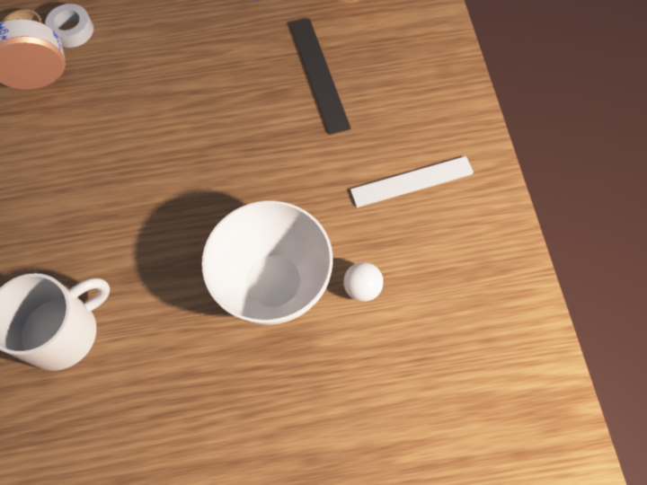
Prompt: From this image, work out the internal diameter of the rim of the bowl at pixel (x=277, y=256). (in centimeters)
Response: 12.0

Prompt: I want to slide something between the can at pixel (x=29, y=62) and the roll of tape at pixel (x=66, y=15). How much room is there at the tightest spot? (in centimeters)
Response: 2.0

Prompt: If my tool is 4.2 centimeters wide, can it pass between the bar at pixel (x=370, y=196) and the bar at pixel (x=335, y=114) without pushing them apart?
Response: yes

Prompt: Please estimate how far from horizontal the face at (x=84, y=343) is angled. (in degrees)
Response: 89

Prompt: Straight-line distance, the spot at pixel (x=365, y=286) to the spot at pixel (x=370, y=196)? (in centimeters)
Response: 12.1

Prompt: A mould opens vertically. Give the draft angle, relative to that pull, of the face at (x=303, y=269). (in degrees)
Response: 44

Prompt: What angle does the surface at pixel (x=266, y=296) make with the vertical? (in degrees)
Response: 90

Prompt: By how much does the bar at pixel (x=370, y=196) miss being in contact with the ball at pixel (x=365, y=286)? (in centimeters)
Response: 7.5

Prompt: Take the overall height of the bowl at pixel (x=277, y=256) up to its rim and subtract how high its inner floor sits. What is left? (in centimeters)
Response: 6.1

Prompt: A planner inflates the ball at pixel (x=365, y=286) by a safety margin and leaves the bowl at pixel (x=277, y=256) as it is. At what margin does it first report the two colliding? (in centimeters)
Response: 2.2

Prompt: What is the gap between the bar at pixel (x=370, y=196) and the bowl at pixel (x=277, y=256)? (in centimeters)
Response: 7.6

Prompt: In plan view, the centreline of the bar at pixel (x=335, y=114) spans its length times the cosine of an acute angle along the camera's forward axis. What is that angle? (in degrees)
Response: 15

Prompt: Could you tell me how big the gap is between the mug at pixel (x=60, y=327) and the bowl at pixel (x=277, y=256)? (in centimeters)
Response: 10.0

